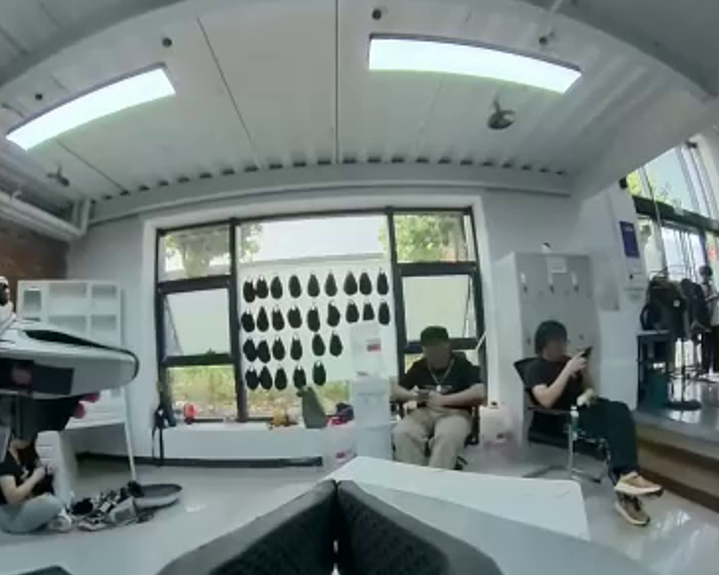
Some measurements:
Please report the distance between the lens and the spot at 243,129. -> That's 2.23 meters.
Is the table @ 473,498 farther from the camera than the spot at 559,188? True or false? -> false
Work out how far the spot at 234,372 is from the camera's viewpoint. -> Looks like 2.84 meters.
